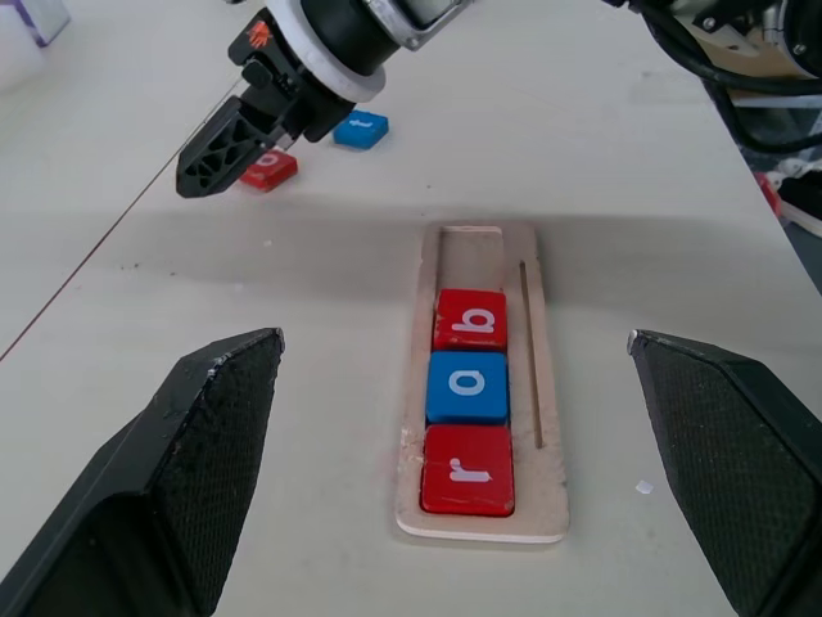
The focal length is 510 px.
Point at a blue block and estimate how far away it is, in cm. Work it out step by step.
Pixel: (361, 129)
Edges: (345, 147), (377, 115)
Apparent span = √((377 - 345)² + (147 - 115)²) = 45 px
Physical span ≈ 3.3 cm
Distance from the camera = focal length · physical span / apparent span = 510 · 3.3 / 45 = 37.4 cm
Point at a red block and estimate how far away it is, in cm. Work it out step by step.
Pixel: (271, 169)
Edges: (248, 185), (292, 155)
Apparent span = √((292 - 248)² + (185 - 155)²) = 53 px
Physical span ≈ 3.4 cm
Distance from the camera = focal length · physical span / apparent span = 510 · 3.4 / 53 = 32.7 cm
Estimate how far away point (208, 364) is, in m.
0.074
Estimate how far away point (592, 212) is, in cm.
28.7
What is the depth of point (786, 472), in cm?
6.2
